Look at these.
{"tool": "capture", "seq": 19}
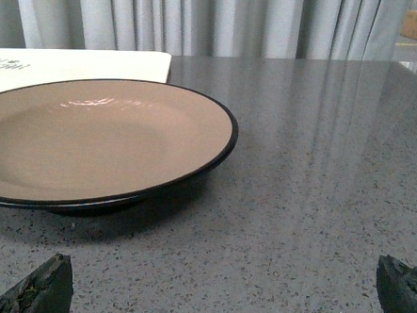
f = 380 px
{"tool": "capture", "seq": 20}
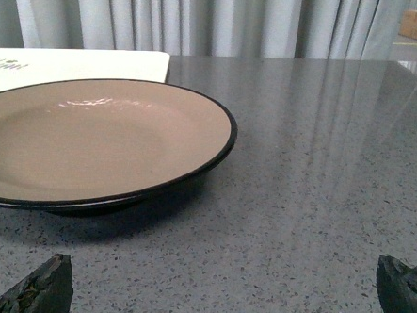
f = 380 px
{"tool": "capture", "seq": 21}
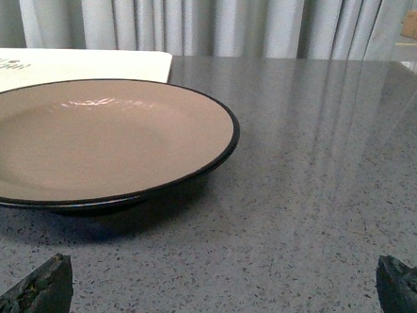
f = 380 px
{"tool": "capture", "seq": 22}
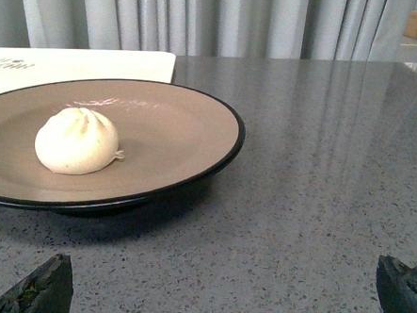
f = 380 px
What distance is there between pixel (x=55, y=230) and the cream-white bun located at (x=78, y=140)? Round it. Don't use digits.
six centimetres
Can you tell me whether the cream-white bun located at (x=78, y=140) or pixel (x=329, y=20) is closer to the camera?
the cream-white bun located at (x=78, y=140)
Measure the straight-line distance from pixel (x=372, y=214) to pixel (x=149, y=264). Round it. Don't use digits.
sixteen centimetres
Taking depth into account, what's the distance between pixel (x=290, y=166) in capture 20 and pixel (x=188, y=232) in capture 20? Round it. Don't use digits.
thirteen centimetres
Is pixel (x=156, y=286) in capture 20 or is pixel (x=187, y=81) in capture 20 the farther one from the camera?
pixel (x=187, y=81) in capture 20
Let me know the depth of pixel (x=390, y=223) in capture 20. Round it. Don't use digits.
twenty-six centimetres
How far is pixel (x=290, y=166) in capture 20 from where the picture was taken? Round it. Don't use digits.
thirty-four centimetres
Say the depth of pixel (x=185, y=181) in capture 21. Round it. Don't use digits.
twenty-one centimetres
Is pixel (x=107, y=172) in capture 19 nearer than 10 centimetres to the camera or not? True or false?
false
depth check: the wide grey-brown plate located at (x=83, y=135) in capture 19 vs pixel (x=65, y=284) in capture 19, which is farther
the wide grey-brown plate located at (x=83, y=135) in capture 19
